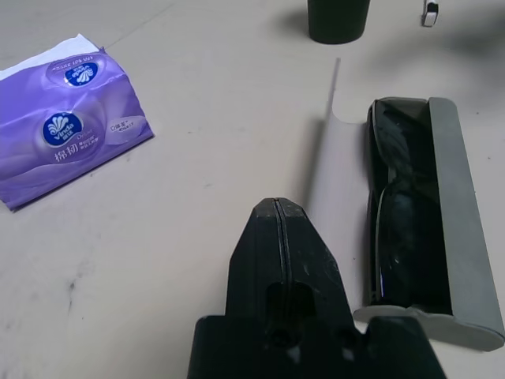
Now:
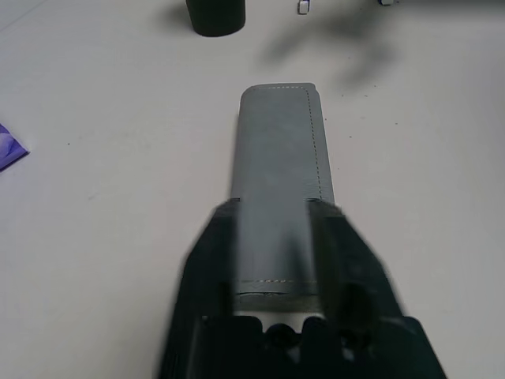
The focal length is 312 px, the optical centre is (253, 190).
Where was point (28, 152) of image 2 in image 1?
[153, 135]
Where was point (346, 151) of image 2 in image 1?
[480, 173]
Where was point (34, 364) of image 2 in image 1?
[154, 327]
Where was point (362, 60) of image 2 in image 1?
[500, 77]
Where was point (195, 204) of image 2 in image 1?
[310, 204]
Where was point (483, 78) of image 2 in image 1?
out of view
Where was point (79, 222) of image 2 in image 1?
[196, 205]
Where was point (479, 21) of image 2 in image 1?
out of view
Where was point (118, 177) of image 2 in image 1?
[234, 168]
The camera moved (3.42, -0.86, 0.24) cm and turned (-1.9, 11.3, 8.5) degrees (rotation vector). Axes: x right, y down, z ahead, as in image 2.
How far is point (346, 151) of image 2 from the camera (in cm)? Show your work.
Same point in image 1: (480, 173)
Lens distortion: small
Without the rotation = (480, 173) rotated by (1.9, -11.3, -8.5) degrees = (393, 139)
Disparity in x = 393 - 346 = 47 px
Pixels from centre = 393 - 253 = 140 px
Depth = (focal length × move right - pixels from centre × move ahead) / disparity = (312 × 3.42 - 140 × 0.24) / 47 = (1067.04 - 33.6) / 47 = 1033.44 / 47 = 22.0 cm
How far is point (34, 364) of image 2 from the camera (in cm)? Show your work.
Same point in image 1: (154, 327)
Lens distortion: small
Without the rotation = (154, 327) rotated by (1.9, -11.3, -8.5) degrees = (106, 344)
Disparity in x = 106 - 34 = 72 px
Pixels from centre = 106 - 253 = -147 px
Depth = (focal length × move right - pixels from centre × move ahead) / disparity = (312 × 3.42 - (-147) × 0.24) / 72 = (1067.04 - (-35.28)) / 72 = 1102.32 / 72 = 15.3 cm
